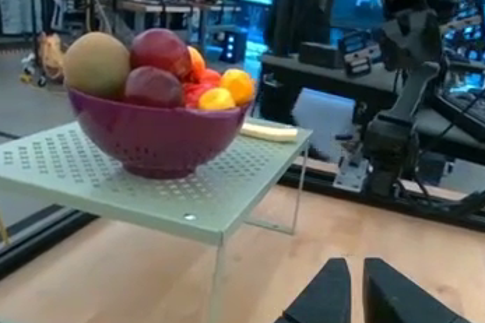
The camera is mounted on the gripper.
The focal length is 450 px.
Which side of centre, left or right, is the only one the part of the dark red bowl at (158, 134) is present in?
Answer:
left
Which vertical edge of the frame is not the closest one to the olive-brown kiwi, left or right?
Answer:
right
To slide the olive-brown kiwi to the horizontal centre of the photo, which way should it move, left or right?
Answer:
right
